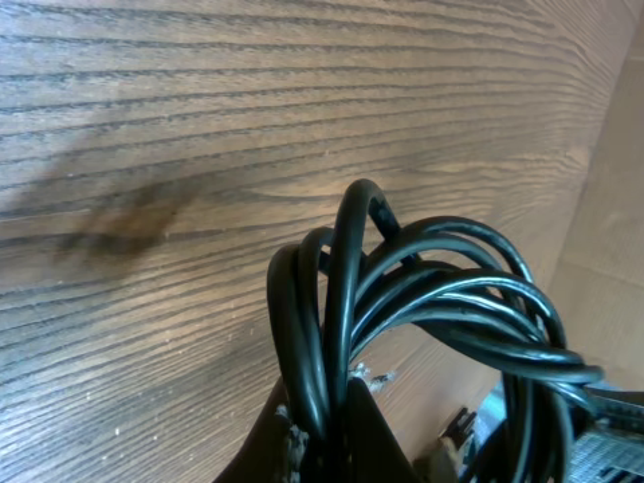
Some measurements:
**Question:** What distance separates point (464, 434) from point (228, 431)? (in cm) Format: JSON
**Answer:** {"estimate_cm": 49.7}

**Question:** What distance separates point (357, 438) from point (285, 448)? (in cm) Format: JSON
**Answer:** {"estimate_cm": 1.1}

**Question:** What distance separates point (584, 243) from point (411, 165)? (in cm) Format: JSON
**Answer:** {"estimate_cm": 72.8}

**Question:** For this image, determine the depth of point (411, 165). (in cm) Format: JSON
**Answer:** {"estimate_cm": 26.5}

**Question:** How far from the camera would you say point (228, 431) is? (in cm) Format: JSON
**Answer:** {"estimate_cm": 20.9}

**Question:** hey which is further back, point (464, 434) or point (184, 256)
Format: JSON
**Answer:** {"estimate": "point (464, 434)"}

